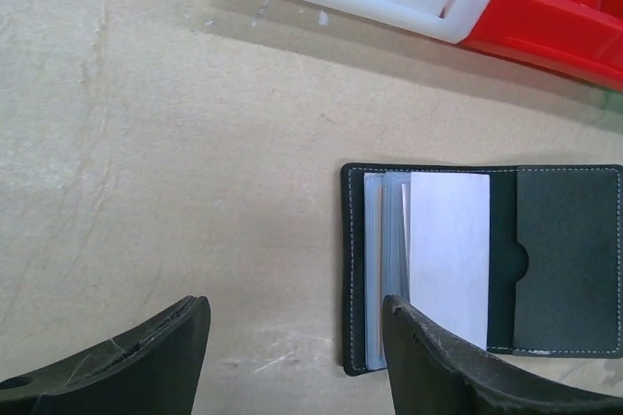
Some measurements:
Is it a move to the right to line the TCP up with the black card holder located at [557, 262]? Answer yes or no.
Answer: Yes.
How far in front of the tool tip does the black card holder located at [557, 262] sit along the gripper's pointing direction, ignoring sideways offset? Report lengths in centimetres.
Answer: 5.4 cm.
